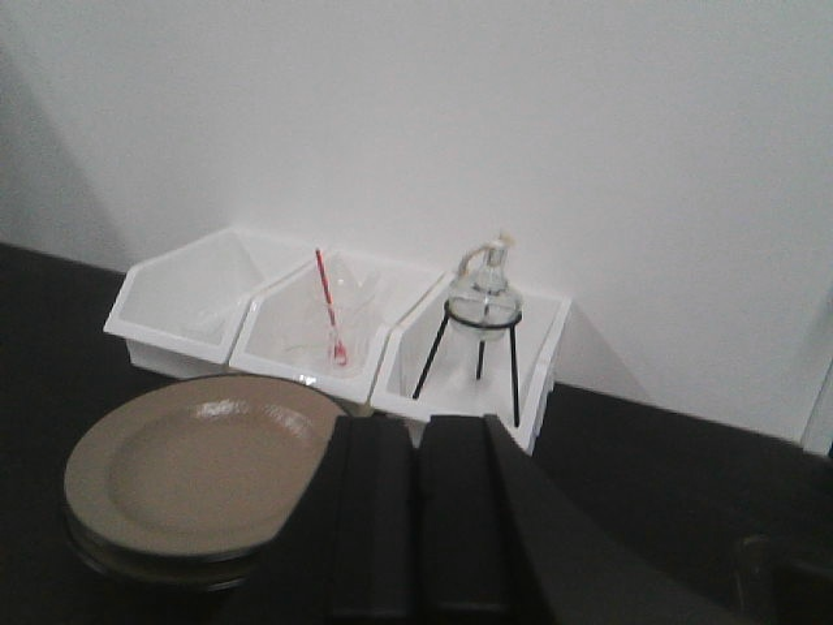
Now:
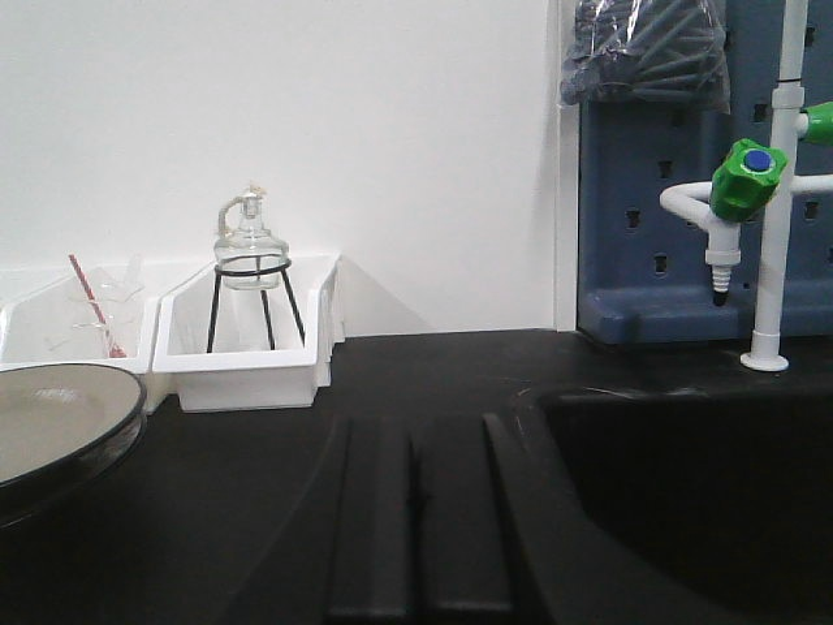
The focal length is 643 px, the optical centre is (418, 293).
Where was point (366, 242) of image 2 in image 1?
[603, 296]
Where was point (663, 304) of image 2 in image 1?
out of view
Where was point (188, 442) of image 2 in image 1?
hidden
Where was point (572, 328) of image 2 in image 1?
[823, 452]
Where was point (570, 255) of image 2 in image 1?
out of view
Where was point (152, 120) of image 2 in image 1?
[417, 127]
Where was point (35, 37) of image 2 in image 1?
[326, 25]
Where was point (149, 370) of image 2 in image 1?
[366, 402]
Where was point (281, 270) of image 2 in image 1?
[510, 326]
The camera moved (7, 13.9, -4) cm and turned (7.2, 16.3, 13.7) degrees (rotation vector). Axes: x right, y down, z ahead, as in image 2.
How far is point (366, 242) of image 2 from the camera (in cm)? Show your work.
Match in image 1: (603, 296)
Lens distortion: small
Without the rotation = (603, 296) rotated by (-7.2, -16.3, -13.7) degrees = (422, 354)
Parallax in y = 354 − 242 = 112 px
Pixels from centre = 354 − 293 = 61 px
Depth = (focal length × move down − pixels from centre × move ahead) / parallax = (643 × 13.9 − 61 × (-4)) / 112 = (8937.7 − (-244)) / 112 = 9181.7 / 112 = 82.0 cm
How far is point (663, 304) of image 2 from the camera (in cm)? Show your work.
Match in image 1: out of view, so can't triangulate
Depth by eye ≈ 75.3 cm
